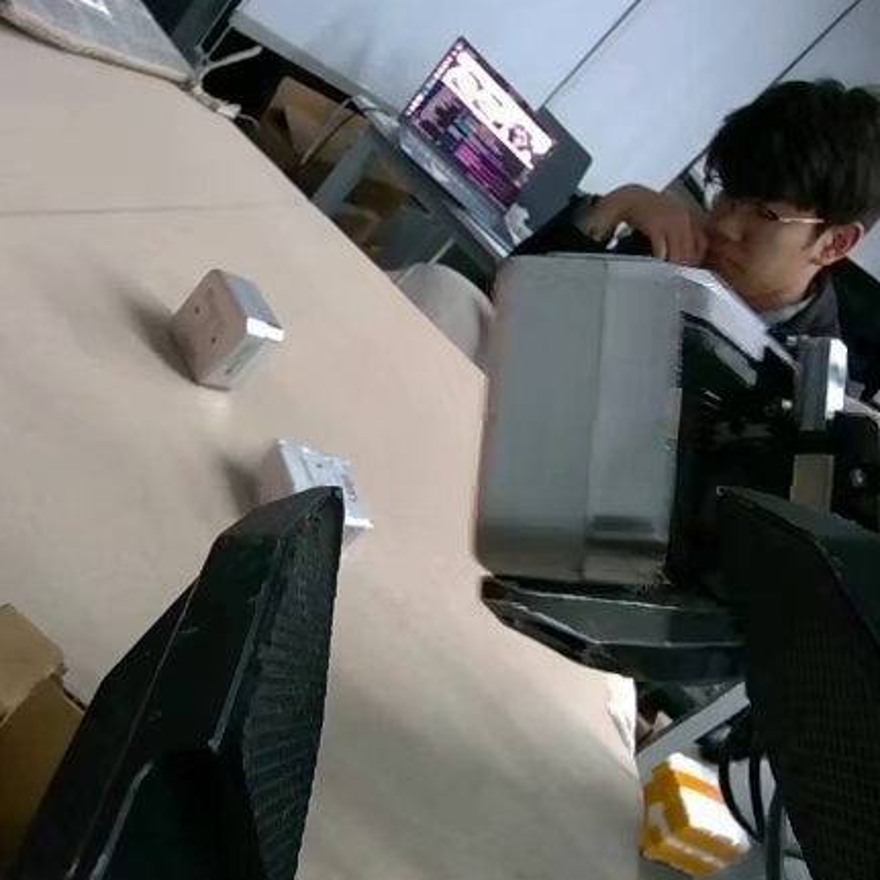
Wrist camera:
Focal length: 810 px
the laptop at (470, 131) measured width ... 28 cm
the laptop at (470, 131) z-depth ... 161 cm
